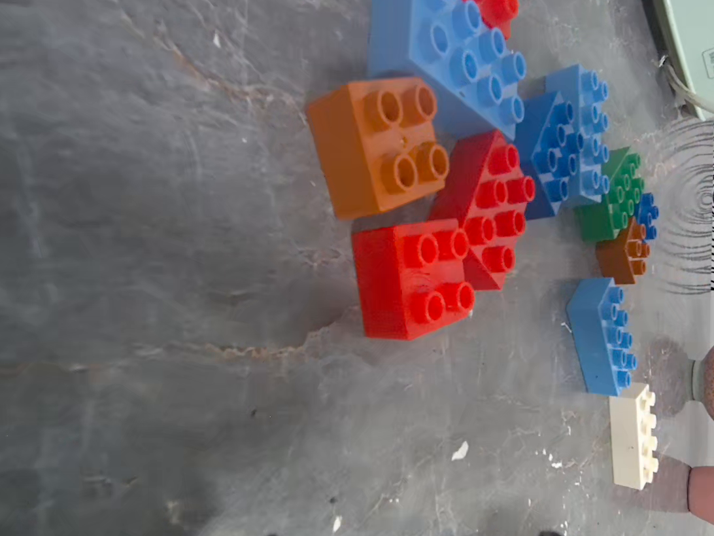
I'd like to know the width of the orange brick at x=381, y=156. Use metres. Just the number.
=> 0.036
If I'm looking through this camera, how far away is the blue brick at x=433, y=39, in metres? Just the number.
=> 0.131
